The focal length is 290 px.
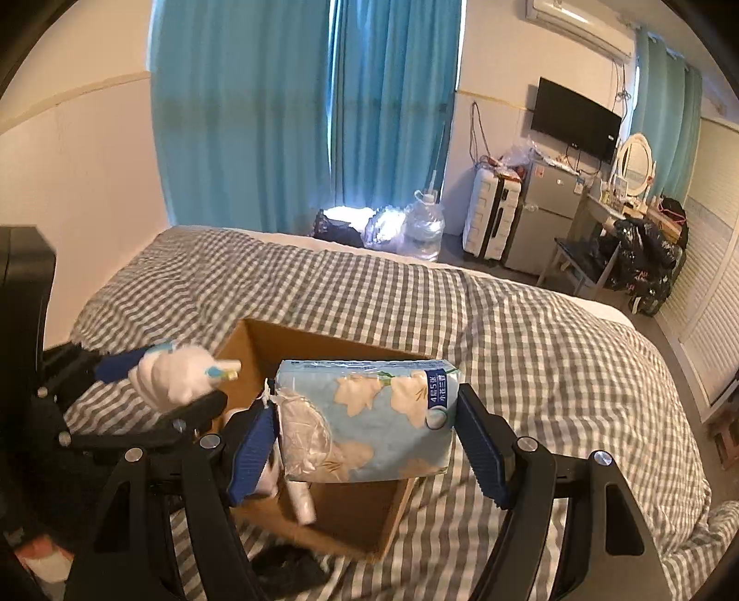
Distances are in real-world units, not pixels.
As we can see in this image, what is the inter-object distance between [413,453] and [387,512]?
20.7cm

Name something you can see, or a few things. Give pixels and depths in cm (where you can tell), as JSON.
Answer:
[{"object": "grey checked duvet", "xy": [531, 333], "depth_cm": 35.5}, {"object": "suitcase", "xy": [490, 217], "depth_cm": 164.8}, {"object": "water jug", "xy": [425, 227]}, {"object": "small fridge", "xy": [545, 217], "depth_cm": 155.1}, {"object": "box", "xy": [258, 342], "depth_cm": 32.5}, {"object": "light blue tissue pack", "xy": [370, 416], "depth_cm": 10.1}]

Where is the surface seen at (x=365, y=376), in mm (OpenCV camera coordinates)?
(-2, 24, 102)

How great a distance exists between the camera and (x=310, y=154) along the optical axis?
1.77 meters

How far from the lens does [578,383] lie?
0.912 ft

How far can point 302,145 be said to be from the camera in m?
1.62

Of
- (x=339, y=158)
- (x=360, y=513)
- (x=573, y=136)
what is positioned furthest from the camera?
(x=339, y=158)

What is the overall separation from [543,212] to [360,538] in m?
1.95

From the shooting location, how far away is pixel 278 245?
1.988 ft

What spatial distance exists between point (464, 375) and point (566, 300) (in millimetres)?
292

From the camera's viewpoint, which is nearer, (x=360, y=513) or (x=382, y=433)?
(x=382, y=433)

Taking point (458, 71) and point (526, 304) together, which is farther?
point (458, 71)

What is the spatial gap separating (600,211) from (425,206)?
129.2 centimetres

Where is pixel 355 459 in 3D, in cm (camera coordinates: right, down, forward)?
(-0.5, 5.9, 10.1)

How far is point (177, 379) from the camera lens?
128mm

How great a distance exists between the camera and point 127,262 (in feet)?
2.00

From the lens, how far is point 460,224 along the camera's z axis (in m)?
2.14

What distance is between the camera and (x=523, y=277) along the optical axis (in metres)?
1.78
